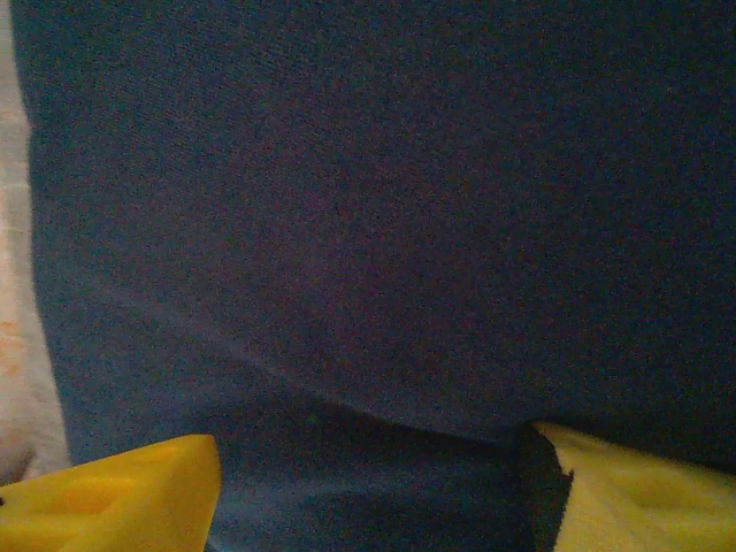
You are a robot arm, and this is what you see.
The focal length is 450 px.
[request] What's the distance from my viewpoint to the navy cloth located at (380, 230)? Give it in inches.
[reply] That's 3.6 inches.
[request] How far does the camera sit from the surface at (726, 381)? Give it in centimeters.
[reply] That's 7.6 centimeters.
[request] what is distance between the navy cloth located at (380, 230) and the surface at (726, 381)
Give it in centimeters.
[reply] approx 6.6 centimeters
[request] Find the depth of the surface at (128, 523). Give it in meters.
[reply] Its depth is about 0.061 meters.
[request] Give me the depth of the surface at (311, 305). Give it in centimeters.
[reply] Depth: 9.9 centimeters.
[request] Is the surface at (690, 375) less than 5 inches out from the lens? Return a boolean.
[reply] True
